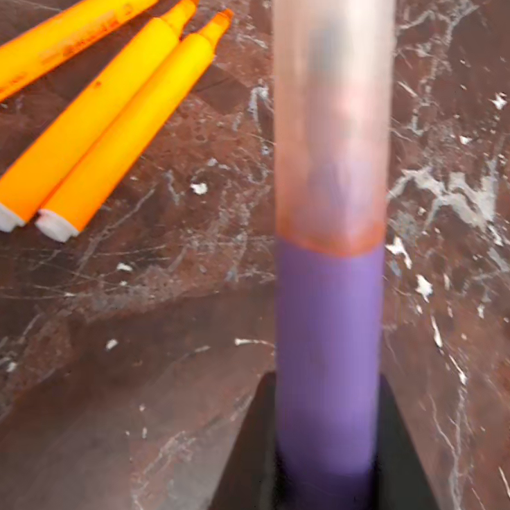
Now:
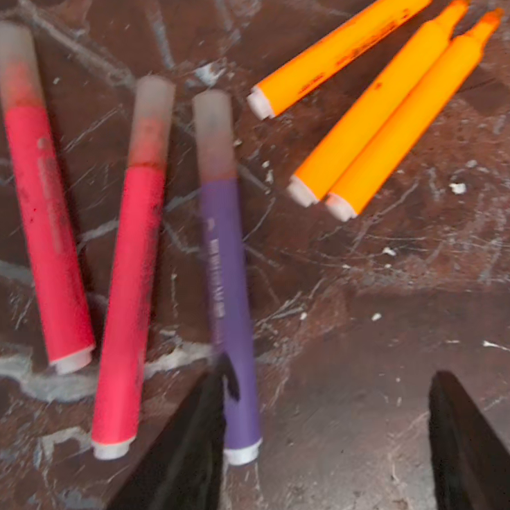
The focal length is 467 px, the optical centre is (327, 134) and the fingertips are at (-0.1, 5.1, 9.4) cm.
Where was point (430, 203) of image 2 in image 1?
[169, 208]
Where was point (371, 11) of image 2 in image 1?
[86, 6]
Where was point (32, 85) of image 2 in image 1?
out of view
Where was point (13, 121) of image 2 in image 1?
out of view
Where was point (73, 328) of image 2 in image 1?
out of view
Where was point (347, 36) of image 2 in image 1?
[55, 32]
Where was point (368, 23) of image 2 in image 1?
[82, 19]
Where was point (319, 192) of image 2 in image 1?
[25, 212]
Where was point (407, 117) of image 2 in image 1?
[136, 119]
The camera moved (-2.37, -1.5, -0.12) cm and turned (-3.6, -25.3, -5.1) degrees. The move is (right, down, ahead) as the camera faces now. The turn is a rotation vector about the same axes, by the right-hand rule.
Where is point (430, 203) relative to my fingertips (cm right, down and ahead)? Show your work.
In image 1: (169, 208)
Lens distortion: small
Corrected for the turn = (169, 208) rotated by (3.6, 25.3, 5.1) degrees = (377, 170)
Disparity in x = 377 - 430 = -53 px
Pixels from centre = 377 - 327 = 50 px
Depth = (focal length * move right - pixels from centre * move ahead) / disparity = (467 * (-2.37) - 50 * (-0.12)) / (-53) = (-1106.79 - (-6)) / (-53) = -1100.79 / (-53) = 20.8 cm
Right of the camera ≈ 4.6 cm
Down from the camera ≈ 2.9 cm
Offset = (right, down, depth) - fingertips = (4.6, 2.9, 20.8) - (-0.1, 5.1, 9.4) = (4.7, -2.2, 11.4) cm
Is that point where the fingertips would close? no
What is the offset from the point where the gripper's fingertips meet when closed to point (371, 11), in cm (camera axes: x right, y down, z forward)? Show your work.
In image 1: (86, 6)
Lens distortion: small
Corrected for the turn = (86, 6) rotated by (3.6, 25.3, 5.1) degrees = (320, -21)
Disparity in x = 320 - 371 = -51 px
Pixels from centre = 320 - 327 = -7 px
Depth = (focal length * move right - pixels from centre * move ahead) / disparity = (467 * (-2.37) - (-7) * (-0.12)) / (-51) = (-1106.79 - 0.84) / (-51) = -1107.63 / (-51) = 21.7 cm
Right of the camera ≈ 2.1 cm
Down from the camera ≈ -5.4 cm
Offset = (right, down, depth) - fingertips = (2.1, -5.4, 21.7) - (-0.1, 5.1, 9.4) = (2.2, -10.5, 12.3) cm
Is that point where the fingertips would close? no
